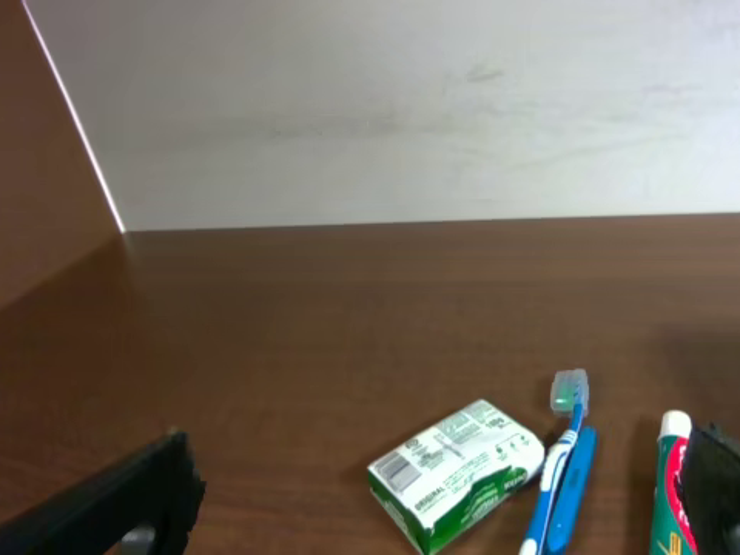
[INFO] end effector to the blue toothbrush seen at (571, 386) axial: 198mm
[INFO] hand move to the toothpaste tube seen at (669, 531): Right 109mm / down 142mm / forward 90mm
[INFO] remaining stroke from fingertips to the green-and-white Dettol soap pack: 118mm
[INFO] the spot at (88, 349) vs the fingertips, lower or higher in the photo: Higher
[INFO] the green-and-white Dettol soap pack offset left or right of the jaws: Right 5mm
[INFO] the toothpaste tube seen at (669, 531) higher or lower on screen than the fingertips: Lower
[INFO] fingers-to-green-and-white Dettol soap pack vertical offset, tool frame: Down 132mm
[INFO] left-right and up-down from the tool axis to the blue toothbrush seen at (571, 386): Right 85mm / down 139mm
